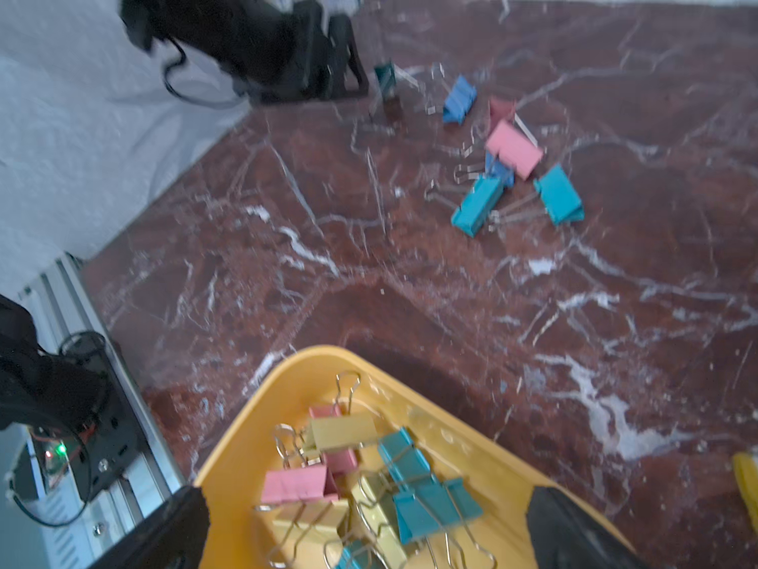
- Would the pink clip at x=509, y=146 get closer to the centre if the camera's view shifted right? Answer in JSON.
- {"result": "yes"}
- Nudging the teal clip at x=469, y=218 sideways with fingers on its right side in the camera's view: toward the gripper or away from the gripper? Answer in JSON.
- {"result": "toward the gripper"}
